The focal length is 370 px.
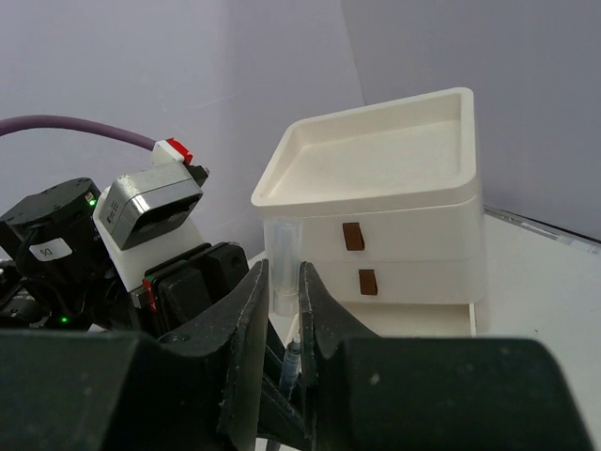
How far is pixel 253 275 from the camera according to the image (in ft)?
0.410

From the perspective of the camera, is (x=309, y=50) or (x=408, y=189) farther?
(x=309, y=50)

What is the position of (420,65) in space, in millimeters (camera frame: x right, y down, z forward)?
(224, -311, 686)

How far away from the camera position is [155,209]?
181mm

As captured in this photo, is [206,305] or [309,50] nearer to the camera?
[206,305]

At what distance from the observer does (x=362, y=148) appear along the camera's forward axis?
520mm

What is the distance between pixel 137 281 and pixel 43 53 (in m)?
0.566

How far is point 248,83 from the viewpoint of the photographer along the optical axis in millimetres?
733

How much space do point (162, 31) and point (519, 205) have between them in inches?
27.84

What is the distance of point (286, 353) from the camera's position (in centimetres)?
20.3

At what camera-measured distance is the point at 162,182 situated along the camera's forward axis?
189 millimetres

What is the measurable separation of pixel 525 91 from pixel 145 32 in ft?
2.040

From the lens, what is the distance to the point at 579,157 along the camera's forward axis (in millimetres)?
530

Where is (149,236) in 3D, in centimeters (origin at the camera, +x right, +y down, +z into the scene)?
(-8.4, 0.3, 20.5)

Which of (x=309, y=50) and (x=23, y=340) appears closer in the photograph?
(x=23, y=340)

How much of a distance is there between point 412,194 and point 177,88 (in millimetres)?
505

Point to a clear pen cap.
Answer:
[281, 246]

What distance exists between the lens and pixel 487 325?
0.506m
